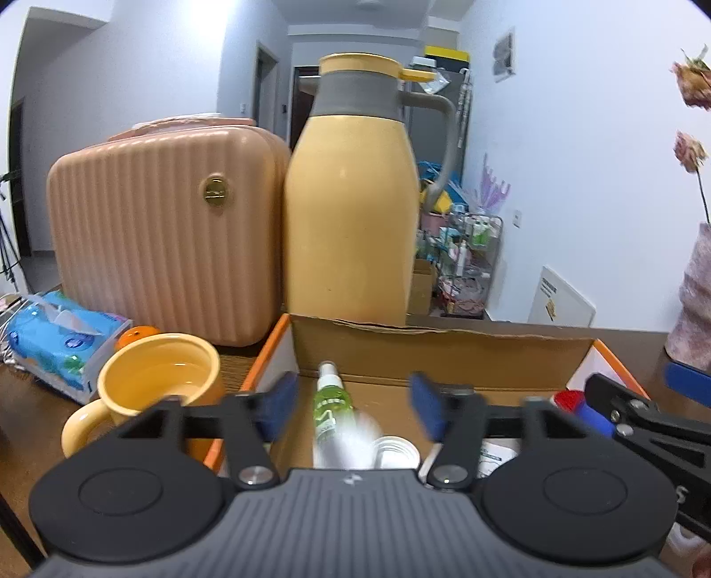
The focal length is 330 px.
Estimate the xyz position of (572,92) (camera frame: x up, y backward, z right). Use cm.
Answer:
(84.5, -95.5, 89.9)

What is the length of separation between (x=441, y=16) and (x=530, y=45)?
1.98 m

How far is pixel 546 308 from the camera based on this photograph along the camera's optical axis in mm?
1221

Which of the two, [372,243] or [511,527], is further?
[372,243]

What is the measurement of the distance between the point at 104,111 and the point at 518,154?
10.817ft

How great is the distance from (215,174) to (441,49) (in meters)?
3.06

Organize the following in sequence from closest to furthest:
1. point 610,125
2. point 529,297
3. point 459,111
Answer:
point 610,125 < point 529,297 < point 459,111

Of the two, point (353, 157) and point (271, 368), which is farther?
point (353, 157)

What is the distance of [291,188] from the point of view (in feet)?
0.96

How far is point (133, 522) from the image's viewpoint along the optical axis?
3.8 cm

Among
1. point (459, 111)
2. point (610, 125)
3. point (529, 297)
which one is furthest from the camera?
point (459, 111)

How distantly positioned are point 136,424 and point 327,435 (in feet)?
0.55

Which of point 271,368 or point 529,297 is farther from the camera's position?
point 529,297

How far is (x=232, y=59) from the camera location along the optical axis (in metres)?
2.07

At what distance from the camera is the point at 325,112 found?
0.884ft

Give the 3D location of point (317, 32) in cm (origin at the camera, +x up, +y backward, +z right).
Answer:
(340.1, -325.5, -47.7)

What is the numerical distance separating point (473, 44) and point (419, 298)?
2245mm

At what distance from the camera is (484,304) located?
1.98 m

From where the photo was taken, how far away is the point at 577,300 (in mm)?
1019

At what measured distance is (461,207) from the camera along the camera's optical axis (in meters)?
2.07

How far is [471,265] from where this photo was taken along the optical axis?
75.11 inches

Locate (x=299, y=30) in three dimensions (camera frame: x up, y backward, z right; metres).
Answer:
(3.461, -3.241, -0.712)

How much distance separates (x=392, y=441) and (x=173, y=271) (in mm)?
259
